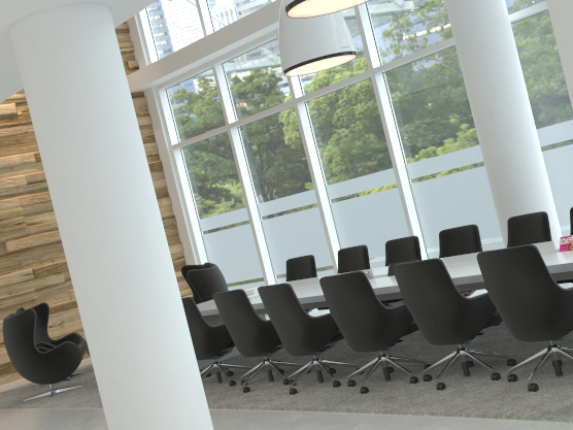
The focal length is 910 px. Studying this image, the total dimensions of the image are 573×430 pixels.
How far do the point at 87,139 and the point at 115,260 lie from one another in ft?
2.49

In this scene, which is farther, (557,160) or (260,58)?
(260,58)

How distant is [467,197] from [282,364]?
4.69 meters

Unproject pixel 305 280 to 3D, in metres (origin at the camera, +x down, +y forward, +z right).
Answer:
(0.75, 10.41, 0.21)

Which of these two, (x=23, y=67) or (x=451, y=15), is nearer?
(x=23, y=67)

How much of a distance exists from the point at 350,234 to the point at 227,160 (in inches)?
112

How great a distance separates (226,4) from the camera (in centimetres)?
1495

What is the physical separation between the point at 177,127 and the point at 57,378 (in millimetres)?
6253

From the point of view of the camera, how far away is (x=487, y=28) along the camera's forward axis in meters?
10.7

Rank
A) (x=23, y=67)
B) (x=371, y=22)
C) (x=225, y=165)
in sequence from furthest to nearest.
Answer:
(x=225, y=165) → (x=371, y=22) → (x=23, y=67)

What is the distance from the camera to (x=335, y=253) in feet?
46.1

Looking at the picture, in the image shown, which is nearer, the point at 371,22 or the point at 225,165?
the point at 371,22

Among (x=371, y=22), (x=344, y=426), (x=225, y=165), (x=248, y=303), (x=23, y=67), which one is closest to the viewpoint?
(x=23, y=67)

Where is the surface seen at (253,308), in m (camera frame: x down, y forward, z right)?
(0.86, 8.33, -0.31)

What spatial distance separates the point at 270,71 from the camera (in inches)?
572

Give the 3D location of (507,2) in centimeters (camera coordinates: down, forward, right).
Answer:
(-257, 1139, 267)

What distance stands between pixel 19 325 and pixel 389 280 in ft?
17.0

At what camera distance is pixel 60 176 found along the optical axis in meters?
5.58

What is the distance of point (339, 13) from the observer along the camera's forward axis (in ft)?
34.2

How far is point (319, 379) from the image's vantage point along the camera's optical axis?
8013 mm

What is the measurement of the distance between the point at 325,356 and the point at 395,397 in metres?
2.60

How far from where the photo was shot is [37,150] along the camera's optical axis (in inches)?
588

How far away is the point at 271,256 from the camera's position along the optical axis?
49.9 ft
